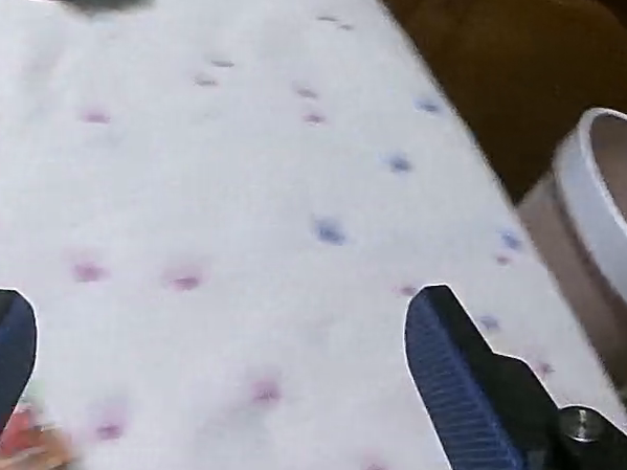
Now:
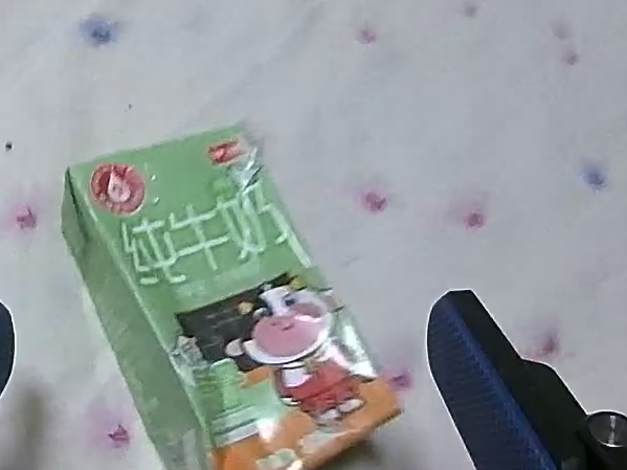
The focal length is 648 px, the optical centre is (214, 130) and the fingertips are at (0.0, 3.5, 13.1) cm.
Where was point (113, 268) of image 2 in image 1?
out of view
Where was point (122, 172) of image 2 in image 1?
out of view
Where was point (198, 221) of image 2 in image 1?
out of view
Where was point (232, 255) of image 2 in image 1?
out of view
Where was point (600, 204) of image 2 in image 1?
[333, 257]
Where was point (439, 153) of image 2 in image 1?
[158, 222]
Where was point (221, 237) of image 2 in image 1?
out of view
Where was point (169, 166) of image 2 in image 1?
out of view
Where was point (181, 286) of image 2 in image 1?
out of view
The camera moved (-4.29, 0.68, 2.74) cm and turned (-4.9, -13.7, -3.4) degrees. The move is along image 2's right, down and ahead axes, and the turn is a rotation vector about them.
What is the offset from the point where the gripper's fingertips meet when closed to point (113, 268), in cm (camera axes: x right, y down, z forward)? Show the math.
In image 1: out of view, so can't triangulate
Depth by eye ≈ 14.0 cm
Right of the camera = (x - centre x) * depth / focal length = (113 - 214) * 14.0 / 648 = -2.2 cm
Down from the camera = (y - centre y) * depth / focal length = (268 - 130) * 14.0 / 648 = 3.0 cm
From the fingertips = (right, down, depth) - fingertips = (-2.2, 3.0, 14.0) - (0.0, 3.5, 13.1) = (-2.2, -0.5, 0.9) cm
Would the fingertips close on that exact spot? maybe
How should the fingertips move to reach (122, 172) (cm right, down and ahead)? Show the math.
In image 1: out of view, so can't triangulate
Depth by eye ≈ 15.0 cm
Right of the camera = (x - centre x) * depth / focal length = (122 - 214) * 15.0 / 648 = -2.1 cm
Down from the camera = (y - centre y) * depth / focal length = (172 - 130) * 15.0 / 648 = 1.0 cm
From the fingertips = (right, down, depth) - fingertips = (-2.1, 1.0, 15.0) - (0.0, 3.5, 13.1) = (-2.1, -2.5, 1.9) cm
Would the fingertips close on that exact spot? no
